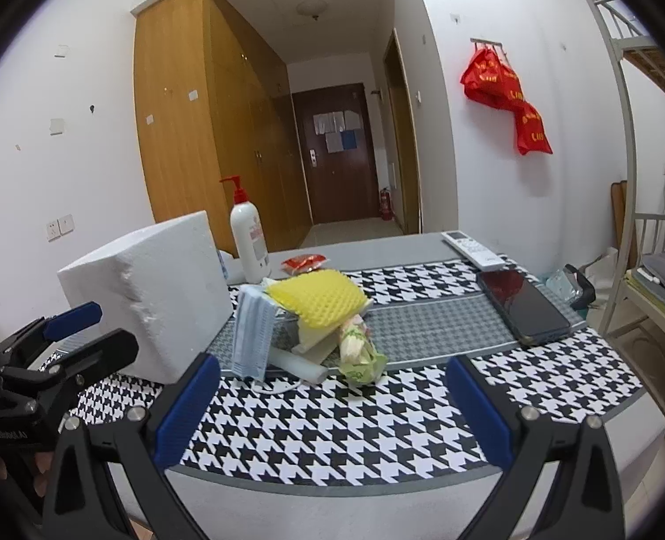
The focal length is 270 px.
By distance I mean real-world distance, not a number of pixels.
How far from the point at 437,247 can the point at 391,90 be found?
2.503m

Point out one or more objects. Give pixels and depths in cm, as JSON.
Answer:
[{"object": "white foam box", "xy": [153, 295], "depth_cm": 22.7}]

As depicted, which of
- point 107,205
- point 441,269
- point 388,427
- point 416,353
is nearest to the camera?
point 388,427

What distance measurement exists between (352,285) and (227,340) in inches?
7.01

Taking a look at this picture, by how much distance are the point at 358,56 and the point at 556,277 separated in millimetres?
3701

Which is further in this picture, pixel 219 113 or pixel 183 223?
pixel 219 113

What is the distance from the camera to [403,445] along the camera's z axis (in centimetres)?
16.4

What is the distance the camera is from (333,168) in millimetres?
3684

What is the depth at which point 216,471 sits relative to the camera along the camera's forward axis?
0.506 ft

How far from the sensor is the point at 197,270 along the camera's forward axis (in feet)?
1.036

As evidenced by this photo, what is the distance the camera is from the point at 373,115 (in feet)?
10.928

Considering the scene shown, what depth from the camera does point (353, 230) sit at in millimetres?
3461

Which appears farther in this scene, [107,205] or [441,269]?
[107,205]

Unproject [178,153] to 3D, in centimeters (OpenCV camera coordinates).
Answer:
(-92.8, -71.3, 133.6)

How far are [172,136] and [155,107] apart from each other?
26.8 cm

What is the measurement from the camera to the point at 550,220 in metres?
1.208

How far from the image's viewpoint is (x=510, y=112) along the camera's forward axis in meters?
1.010

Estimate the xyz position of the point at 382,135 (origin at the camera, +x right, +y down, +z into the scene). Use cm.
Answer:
(70.5, -189.3, 343.6)
